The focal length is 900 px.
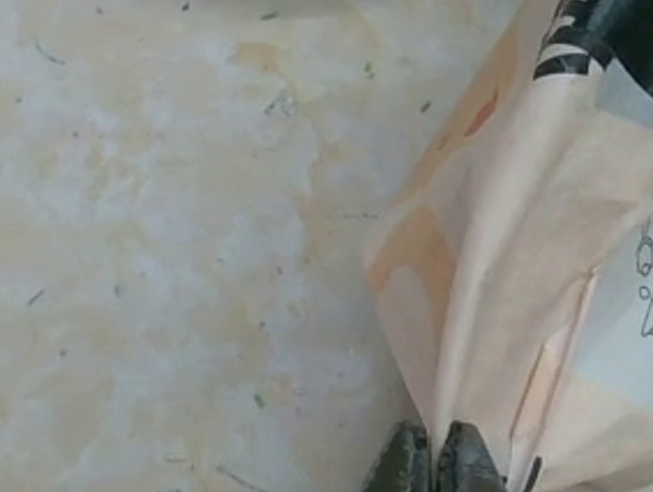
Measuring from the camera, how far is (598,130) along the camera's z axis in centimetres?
14.9

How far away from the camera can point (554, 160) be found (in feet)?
0.484

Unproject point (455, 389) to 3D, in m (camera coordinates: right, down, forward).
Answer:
(0.021, 0.023, 0.145)

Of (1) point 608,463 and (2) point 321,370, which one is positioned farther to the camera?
(2) point 321,370

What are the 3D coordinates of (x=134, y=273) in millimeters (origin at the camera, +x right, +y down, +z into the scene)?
(-70, 11, 345)

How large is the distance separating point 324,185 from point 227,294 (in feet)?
0.181

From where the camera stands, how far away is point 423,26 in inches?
14.57

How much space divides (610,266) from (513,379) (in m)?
0.029

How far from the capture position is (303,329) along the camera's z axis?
1.080 ft

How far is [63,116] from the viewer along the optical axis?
37.3 centimetres

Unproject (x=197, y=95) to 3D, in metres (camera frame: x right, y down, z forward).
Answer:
(-0.049, -0.058, 0.370)

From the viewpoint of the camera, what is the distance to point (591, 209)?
0.497ft

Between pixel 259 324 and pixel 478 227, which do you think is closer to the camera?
pixel 478 227

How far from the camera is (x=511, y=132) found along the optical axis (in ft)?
0.490

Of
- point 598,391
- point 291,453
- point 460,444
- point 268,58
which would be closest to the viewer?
point 460,444

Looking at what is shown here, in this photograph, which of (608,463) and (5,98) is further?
(5,98)

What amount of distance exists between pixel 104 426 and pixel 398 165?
0.471ft

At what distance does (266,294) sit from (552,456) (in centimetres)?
19.1

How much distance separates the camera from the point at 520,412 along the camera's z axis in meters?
0.150

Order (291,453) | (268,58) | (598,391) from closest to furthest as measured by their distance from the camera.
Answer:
(598,391) → (291,453) → (268,58)

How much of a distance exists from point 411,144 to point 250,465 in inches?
5.30

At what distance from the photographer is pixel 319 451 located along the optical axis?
312mm

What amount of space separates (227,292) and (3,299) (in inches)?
3.27
